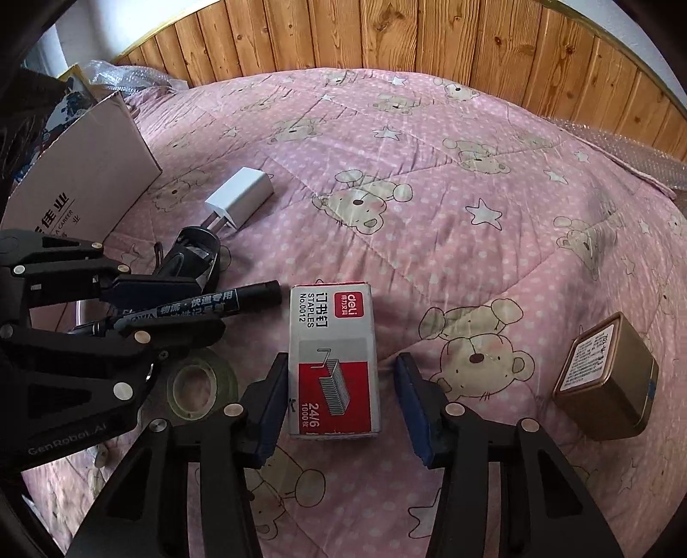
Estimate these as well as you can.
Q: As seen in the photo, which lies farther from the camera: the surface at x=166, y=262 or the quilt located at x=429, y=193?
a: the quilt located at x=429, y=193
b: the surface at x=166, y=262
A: a
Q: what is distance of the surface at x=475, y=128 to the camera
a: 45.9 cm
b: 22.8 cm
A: b
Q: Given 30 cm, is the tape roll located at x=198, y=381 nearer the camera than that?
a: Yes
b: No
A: a
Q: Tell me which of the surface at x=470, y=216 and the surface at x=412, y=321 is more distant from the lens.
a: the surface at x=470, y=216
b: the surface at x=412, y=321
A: a
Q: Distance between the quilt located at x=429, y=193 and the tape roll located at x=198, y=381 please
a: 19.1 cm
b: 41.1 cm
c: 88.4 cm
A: a
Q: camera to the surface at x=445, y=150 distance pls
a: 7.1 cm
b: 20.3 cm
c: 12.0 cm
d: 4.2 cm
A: b
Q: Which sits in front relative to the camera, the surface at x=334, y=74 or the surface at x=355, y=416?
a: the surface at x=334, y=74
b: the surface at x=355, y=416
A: b
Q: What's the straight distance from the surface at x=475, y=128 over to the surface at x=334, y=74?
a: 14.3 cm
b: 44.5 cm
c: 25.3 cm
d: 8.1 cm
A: c
